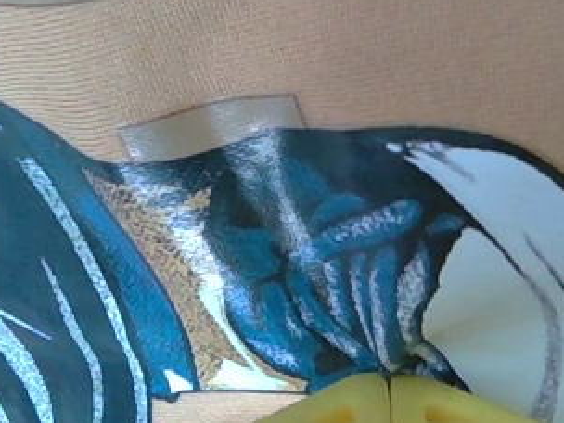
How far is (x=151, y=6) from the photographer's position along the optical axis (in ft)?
0.23

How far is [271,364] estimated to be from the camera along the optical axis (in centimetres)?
10.0

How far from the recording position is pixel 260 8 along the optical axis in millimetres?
66

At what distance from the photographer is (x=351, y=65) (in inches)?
2.61

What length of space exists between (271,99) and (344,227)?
1.7 cm

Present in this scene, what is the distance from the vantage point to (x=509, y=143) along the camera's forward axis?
0.07m

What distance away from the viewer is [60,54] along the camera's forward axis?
0.259ft

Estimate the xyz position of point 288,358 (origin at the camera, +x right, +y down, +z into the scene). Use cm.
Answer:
(0.1, 1.9, 9.8)

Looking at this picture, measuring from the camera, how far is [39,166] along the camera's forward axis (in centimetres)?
9.4

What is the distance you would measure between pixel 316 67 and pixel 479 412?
0.04 m

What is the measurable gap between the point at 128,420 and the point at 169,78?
0.07 metres

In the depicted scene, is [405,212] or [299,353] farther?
[299,353]

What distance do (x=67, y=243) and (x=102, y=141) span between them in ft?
0.07

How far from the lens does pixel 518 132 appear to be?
0.06 metres

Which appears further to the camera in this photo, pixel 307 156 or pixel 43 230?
pixel 43 230

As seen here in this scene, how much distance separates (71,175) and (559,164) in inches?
2.30

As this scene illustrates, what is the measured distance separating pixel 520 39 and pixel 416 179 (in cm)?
1.8

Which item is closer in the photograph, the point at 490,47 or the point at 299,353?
the point at 490,47

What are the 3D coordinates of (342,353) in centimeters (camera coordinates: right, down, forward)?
(0.8, 1.8, 9.3)

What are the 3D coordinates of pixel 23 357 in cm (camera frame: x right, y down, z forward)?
(-3.9, 2.2, 12.0)

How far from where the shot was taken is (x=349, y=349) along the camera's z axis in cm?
9.1
